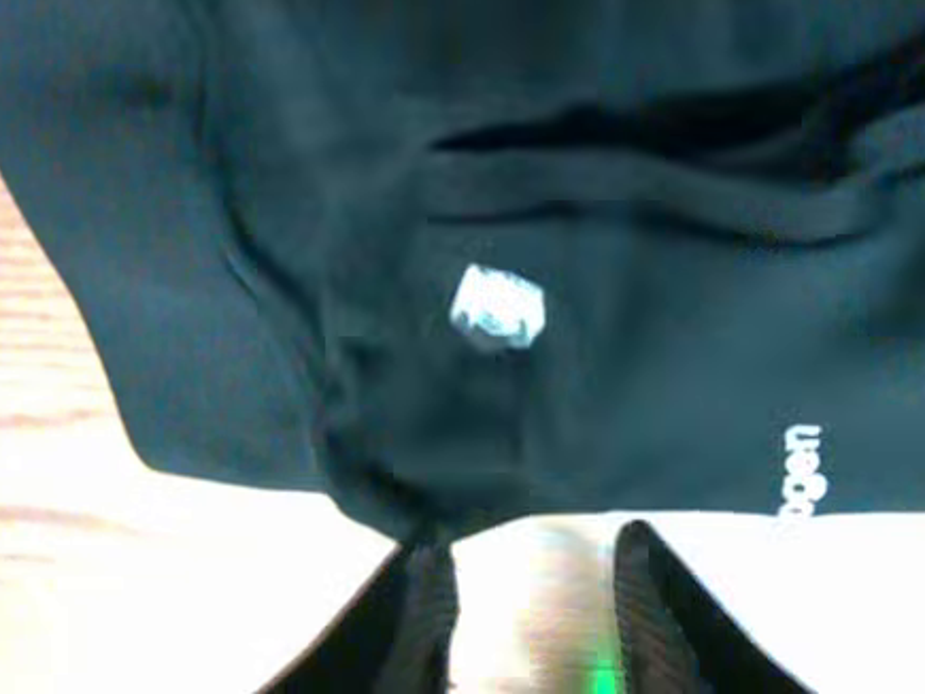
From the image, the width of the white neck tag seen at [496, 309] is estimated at 2.6 cm.
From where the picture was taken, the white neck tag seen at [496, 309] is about 19.1 cm away.
